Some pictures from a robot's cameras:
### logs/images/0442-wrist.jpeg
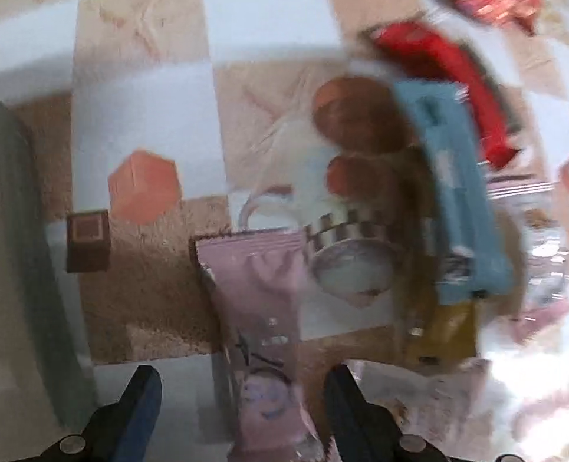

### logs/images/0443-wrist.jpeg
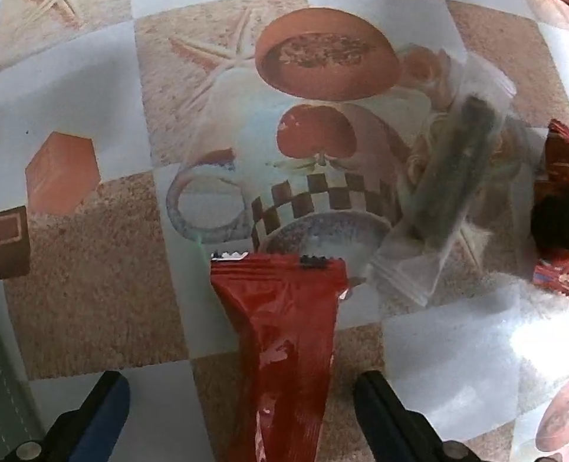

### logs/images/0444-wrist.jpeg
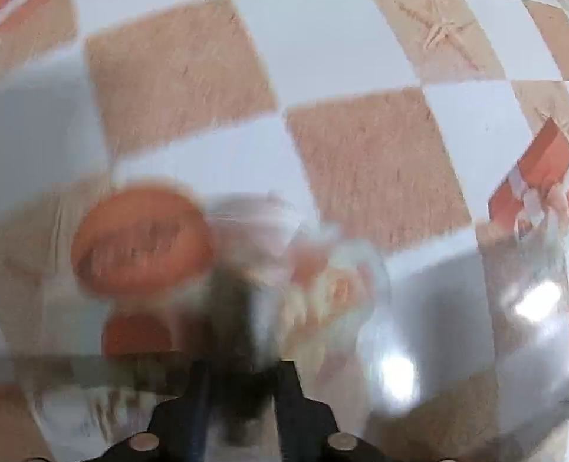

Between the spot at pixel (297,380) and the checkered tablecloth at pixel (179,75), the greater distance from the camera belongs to the checkered tablecloth at pixel (179,75).
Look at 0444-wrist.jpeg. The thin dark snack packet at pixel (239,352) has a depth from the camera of 0.127 m.
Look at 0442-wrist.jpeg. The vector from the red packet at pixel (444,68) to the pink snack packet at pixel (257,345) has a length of 0.156 m.
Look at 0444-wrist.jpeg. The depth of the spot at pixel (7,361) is 0.114 m.
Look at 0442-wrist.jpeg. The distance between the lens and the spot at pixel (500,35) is 0.196 m.
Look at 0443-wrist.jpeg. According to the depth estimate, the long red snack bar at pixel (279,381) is 0.092 m from the camera.
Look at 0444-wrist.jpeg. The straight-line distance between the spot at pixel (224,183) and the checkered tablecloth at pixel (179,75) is 0.052 m.
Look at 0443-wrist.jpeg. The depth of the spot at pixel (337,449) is 0.114 m.
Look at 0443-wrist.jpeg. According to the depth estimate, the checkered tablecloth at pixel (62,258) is 0.107 m from the camera.
